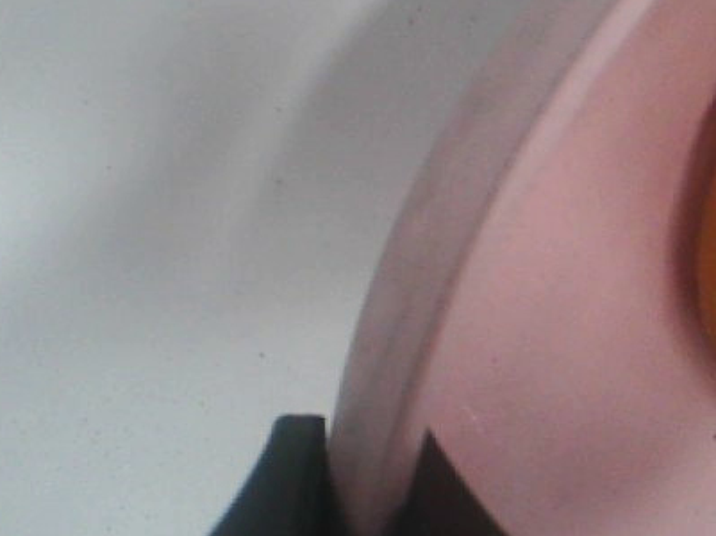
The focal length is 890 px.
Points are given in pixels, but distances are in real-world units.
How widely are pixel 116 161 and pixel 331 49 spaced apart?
55 millimetres

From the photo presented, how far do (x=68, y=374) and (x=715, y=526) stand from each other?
136 millimetres

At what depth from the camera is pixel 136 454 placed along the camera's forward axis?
21.6cm

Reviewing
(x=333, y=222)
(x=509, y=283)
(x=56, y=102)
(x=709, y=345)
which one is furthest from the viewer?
(x=333, y=222)

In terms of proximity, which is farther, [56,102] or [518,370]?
[56,102]

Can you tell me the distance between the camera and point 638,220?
0.406 feet

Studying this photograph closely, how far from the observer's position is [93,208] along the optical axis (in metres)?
0.191

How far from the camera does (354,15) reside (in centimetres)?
20.3

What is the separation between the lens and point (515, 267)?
115 millimetres

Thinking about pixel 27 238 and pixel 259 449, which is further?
pixel 259 449

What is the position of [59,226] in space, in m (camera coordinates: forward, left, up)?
(0.190, 0.064, 0.009)

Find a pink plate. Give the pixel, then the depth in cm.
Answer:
(577, 390), 12.8 cm

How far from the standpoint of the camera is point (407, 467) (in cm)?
9.8

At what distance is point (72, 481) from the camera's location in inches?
8.30

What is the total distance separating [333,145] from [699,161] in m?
0.102

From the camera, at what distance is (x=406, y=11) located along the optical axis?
209 mm

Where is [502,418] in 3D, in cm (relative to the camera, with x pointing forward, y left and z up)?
(12.2, -2.0, -2.0)

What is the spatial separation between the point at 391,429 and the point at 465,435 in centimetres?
3.2
